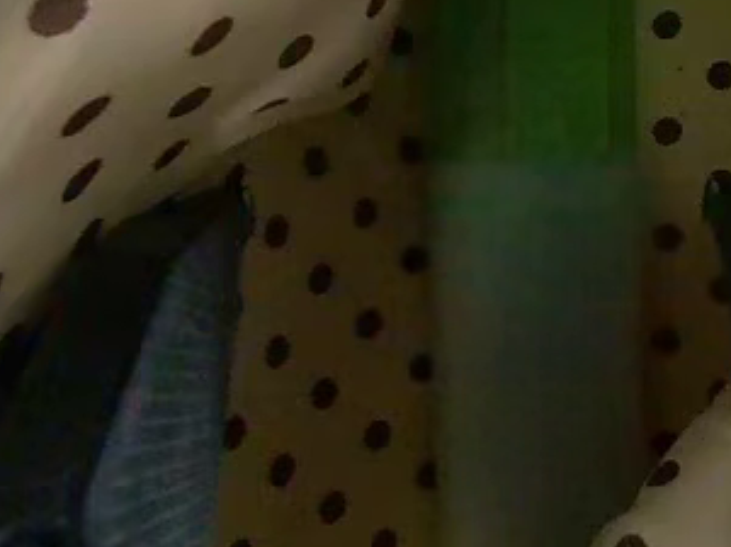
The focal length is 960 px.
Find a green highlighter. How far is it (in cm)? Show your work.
Position in the image: (523, 212)
Edge pixels: (435, 289), (639, 282)
Size in the image = sqrt((639 - 435)^2 + (289 - 282)^2) = 204 px
True size ≈ 2.5 cm
Depth = focal length * true size / size in the image = 960 * 2.5 / 204 = 11.8 cm
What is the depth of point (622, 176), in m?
0.118
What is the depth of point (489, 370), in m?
0.114
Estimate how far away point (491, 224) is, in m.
0.117
